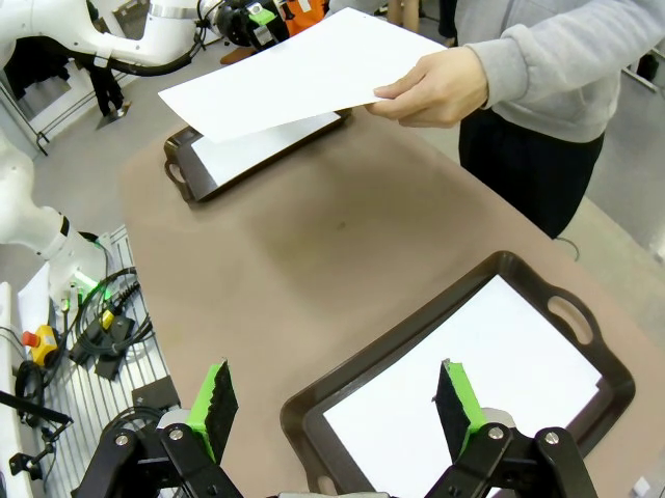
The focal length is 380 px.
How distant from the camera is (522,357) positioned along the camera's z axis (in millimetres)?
431

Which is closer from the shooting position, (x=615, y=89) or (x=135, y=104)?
(x=615, y=89)

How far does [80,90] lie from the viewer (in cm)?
309.9

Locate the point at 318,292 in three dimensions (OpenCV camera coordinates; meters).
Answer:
(-0.022, 0.049, 0.551)

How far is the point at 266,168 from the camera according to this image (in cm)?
72.6

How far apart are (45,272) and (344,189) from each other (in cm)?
94.9

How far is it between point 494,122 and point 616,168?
4.859ft

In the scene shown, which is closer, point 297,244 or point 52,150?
point 297,244

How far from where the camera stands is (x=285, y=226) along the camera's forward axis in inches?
24.88

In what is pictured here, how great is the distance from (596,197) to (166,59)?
182.6 cm

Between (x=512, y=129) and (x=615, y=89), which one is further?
(x=512, y=129)

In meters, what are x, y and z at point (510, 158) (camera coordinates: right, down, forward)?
(0.368, -0.210, 0.702)

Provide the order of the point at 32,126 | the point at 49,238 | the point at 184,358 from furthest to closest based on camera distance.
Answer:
1. the point at 32,126
2. the point at 49,238
3. the point at 184,358

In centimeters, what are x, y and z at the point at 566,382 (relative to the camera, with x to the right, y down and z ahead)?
(29.9, 15.8, 39.7)

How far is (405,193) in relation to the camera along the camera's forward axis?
619mm

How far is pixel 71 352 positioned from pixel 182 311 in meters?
0.41

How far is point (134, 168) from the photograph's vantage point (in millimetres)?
845

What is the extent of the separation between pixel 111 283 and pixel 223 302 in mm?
456

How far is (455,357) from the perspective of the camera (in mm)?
452

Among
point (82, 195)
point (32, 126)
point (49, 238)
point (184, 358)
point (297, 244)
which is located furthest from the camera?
point (32, 126)

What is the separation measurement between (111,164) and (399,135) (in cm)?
263.7

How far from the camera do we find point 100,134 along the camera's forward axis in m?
2.88

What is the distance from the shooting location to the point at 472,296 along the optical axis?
49.0 centimetres
